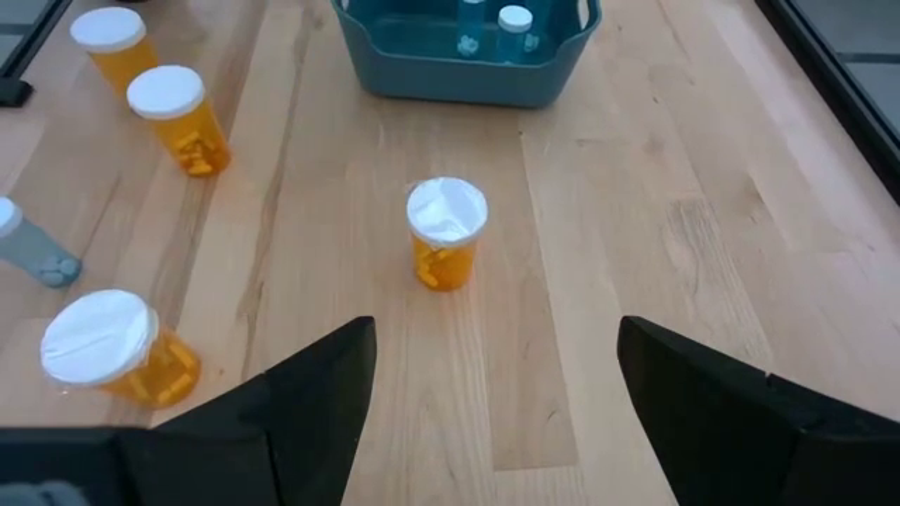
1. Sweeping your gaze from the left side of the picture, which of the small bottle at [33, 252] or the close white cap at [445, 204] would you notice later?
the close white cap
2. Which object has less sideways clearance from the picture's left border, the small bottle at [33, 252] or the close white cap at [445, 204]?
the small bottle
